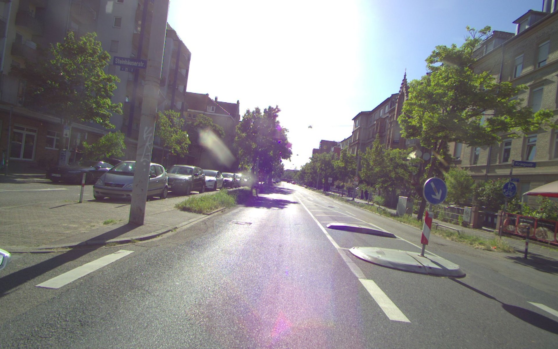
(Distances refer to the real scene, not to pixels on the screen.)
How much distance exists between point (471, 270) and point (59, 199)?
41.7 feet

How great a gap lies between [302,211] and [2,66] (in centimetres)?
2686

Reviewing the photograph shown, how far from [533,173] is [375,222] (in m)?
15.4

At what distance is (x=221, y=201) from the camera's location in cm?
1387

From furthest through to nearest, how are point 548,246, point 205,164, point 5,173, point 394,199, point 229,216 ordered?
1. point 205,164
2. point 394,199
3. point 5,173
4. point 548,246
5. point 229,216

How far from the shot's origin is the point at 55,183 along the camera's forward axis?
1477 centimetres

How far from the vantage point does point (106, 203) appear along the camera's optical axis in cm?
953

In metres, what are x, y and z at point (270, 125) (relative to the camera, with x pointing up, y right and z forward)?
(4.88, -0.86, 25.75)

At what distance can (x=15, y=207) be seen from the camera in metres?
7.59

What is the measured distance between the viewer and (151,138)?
6.67 meters

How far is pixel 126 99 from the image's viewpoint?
3518 centimetres

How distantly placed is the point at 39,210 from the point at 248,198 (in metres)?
13.2

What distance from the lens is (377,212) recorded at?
75.8 feet

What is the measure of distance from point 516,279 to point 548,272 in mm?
2636

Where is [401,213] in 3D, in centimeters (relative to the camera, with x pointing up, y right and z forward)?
(-216, 871, 2053)

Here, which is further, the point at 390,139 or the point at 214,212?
the point at 390,139

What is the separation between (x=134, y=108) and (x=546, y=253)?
38358mm

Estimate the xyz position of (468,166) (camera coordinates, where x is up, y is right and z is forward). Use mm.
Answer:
(1564, 19146, 29258)

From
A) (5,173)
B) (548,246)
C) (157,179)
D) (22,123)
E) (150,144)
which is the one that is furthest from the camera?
(22,123)

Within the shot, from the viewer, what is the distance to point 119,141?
2110 cm

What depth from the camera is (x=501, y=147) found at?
25.3 metres

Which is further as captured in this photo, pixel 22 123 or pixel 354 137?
pixel 354 137
